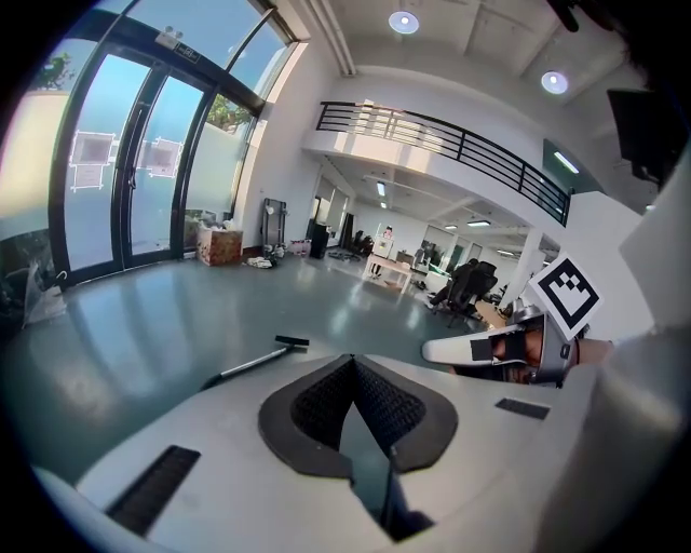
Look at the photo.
* **point (x=354, y=315) z distance from camera:** 6.3 ft
* **point (x=309, y=326) depth estimate:** 4.8 ft
* **line length point (x=266, y=139) to point (x=274, y=271):** 7.3 ft
* **far object point (x=371, y=261) vs point (x=212, y=196):** point (x=371, y=261)
* **farther object (point (x=224, y=152) | point (x=266, y=139)):** point (x=266, y=139)
* **dist point (x=309, y=326) to point (x=371, y=261):** 7.3 ft
* **dist point (x=212, y=196) to point (x=224, y=152):** 2.3 ft
